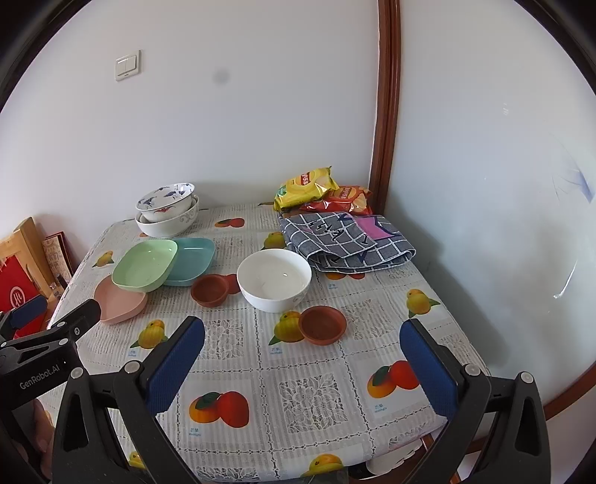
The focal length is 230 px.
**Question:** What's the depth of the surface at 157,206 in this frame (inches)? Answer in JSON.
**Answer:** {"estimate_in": 23}

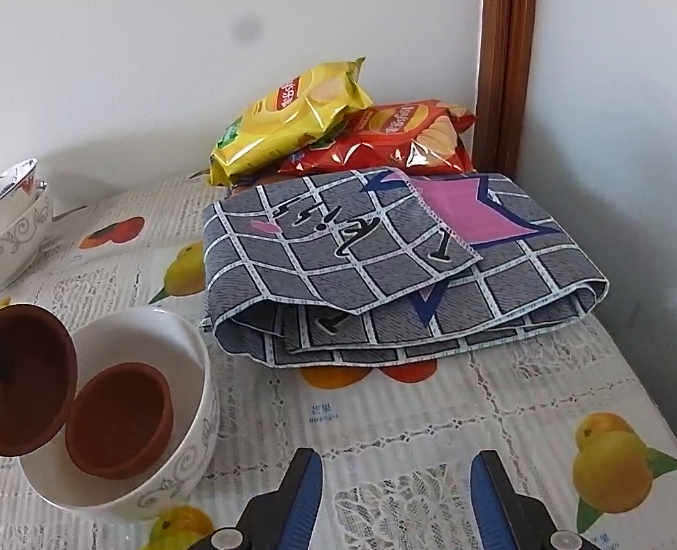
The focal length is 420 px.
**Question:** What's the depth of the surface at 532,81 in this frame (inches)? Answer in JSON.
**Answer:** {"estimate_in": 19}

